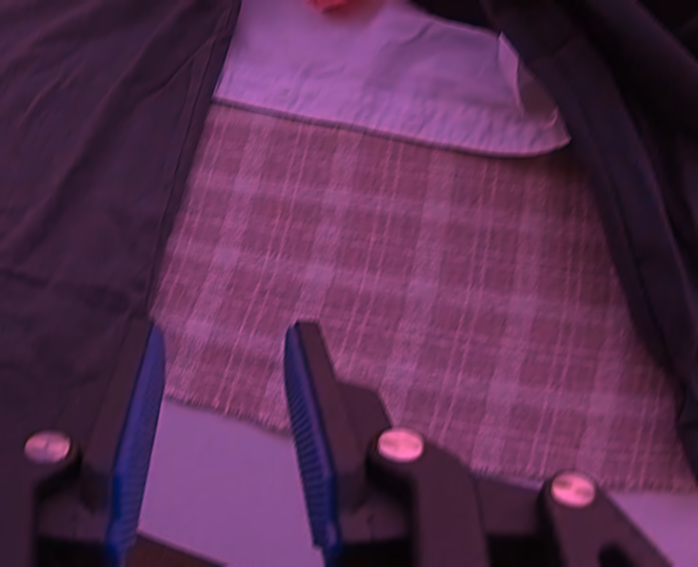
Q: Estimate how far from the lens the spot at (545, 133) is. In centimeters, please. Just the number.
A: 25.5
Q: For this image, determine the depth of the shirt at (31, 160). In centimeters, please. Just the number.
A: 30.5
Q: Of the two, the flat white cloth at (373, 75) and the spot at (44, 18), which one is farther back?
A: spot at (44, 18)
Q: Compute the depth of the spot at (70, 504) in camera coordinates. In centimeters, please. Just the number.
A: 7.0
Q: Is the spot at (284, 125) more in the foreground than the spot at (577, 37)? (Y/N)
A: N
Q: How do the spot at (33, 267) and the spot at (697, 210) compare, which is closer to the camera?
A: spot at (697, 210)
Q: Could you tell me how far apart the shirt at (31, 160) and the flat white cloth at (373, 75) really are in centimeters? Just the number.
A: 20.6
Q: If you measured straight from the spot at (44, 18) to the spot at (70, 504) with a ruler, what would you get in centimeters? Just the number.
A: 38.8
